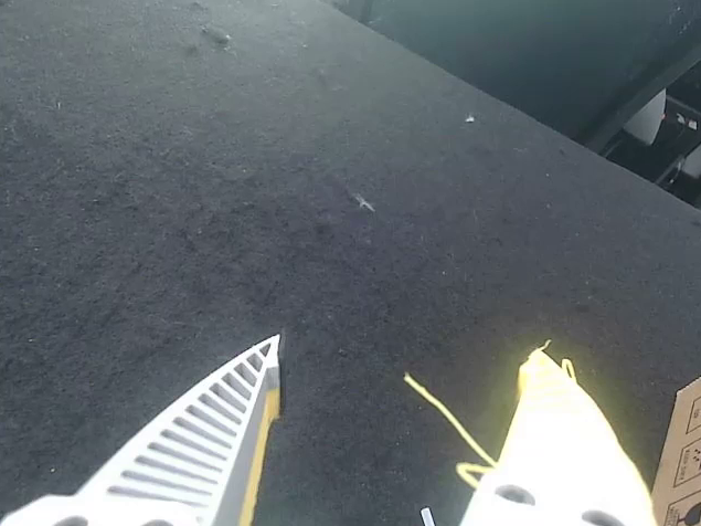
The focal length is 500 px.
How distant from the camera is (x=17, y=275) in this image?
0.210 meters

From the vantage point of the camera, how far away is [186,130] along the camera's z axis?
29.0 centimetres

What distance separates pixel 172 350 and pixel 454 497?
0.128 metres

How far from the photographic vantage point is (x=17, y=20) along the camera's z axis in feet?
1.034

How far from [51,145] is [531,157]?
1.005 ft

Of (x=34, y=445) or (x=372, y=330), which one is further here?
(x=372, y=330)

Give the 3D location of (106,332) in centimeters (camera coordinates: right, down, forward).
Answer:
(-10.1, 2.8, 20.5)

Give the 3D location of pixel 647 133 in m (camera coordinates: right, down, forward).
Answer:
(0.444, -0.194, 0.764)

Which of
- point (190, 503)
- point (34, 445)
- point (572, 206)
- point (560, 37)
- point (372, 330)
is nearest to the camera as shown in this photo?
point (190, 503)

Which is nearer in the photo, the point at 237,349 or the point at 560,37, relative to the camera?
the point at 237,349

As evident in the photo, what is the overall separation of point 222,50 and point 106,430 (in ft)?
0.884

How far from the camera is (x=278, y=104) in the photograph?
329 mm

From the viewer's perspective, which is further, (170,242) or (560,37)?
(560,37)

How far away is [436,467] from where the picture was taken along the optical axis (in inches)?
8.18

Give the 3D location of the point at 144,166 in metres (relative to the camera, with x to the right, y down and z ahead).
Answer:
(-0.110, -0.052, 0.265)

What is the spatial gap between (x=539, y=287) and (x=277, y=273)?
0.485 feet

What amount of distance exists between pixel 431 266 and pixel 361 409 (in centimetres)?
9.4

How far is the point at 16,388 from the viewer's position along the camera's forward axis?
18.4 centimetres

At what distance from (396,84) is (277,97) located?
10.0cm

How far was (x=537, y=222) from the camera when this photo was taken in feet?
1.055

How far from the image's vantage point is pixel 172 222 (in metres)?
0.247

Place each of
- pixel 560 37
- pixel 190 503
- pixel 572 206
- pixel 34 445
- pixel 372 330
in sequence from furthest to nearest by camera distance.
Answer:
1. pixel 560 37
2. pixel 572 206
3. pixel 372 330
4. pixel 34 445
5. pixel 190 503

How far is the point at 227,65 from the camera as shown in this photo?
0.341 meters
